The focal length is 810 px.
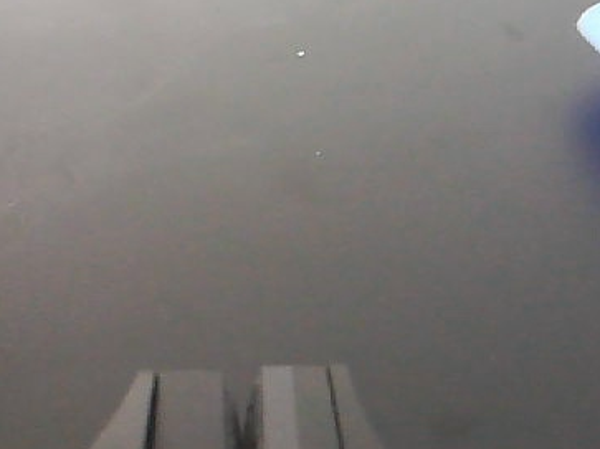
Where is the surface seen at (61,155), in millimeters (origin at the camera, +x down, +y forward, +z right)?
(-37, 432, -128)

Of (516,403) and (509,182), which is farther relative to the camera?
(509,182)

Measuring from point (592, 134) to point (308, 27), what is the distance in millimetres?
211

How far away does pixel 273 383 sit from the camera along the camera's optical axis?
104mm

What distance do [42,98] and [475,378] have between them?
32.9cm

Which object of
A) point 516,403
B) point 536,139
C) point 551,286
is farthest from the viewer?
point 536,139

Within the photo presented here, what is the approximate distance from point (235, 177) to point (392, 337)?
0.134 metres

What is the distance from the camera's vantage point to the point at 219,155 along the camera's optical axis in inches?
16.37

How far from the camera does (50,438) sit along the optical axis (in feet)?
0.906

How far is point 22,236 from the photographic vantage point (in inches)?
14.73

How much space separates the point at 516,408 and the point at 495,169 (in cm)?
14.1

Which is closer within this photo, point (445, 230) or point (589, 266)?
point (589, 266)

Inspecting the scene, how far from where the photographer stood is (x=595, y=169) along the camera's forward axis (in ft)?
1.219

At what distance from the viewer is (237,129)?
1.432 feet

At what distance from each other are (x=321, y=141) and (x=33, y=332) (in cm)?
17.4

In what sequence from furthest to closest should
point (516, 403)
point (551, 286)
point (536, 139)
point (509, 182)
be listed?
point (536, 139) → point (509, 182) → point (551, 286) → point (516, 403)

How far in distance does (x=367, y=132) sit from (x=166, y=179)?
0.345ft

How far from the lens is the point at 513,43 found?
0.481 m

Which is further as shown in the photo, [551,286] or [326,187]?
[326,187]

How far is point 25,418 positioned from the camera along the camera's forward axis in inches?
11.19

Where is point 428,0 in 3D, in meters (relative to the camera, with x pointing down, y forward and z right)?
(-0.149, 0.550, 0.086)

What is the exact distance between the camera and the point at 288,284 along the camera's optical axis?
32.9 centimetres

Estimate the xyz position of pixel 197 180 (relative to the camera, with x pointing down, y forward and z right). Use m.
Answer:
(-0.022, 0.398, -0.050)
